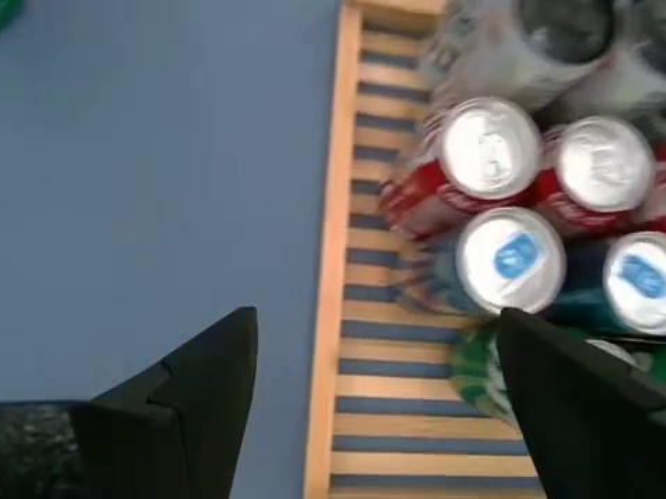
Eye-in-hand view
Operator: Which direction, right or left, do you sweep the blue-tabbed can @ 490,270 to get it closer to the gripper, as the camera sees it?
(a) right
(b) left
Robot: (b) left
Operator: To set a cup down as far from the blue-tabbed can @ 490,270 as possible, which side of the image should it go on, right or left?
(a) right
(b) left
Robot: (b) left
